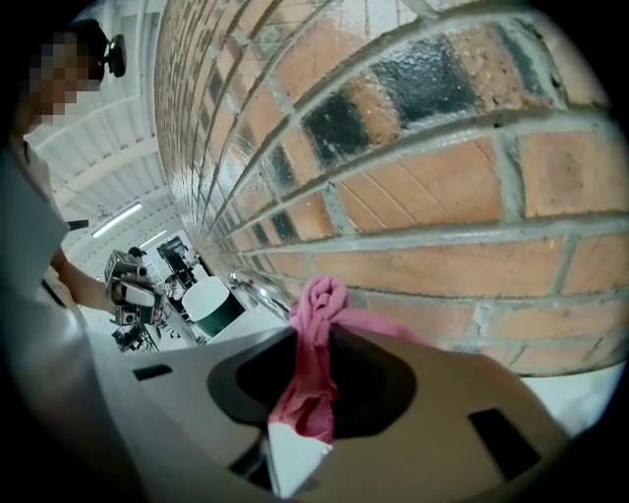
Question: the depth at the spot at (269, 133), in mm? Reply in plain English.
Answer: The spot at (269, 133) is at a depth of 123 mm.

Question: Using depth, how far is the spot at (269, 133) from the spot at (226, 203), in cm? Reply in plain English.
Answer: Taking depth into account, the spot at (269, 133) and the spot at (226, 203) are 22.0 cm apart.

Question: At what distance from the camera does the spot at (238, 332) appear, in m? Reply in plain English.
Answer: Seen from the camera, the spot at (238, 332) lies at a depth of 0.469 m.

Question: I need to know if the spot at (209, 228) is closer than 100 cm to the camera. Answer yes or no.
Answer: yes

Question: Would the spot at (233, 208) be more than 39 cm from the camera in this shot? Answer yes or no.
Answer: no

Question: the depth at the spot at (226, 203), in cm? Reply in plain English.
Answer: From the viewpoint of this photo, the spot at (226, 203) is 28.6 cm away.

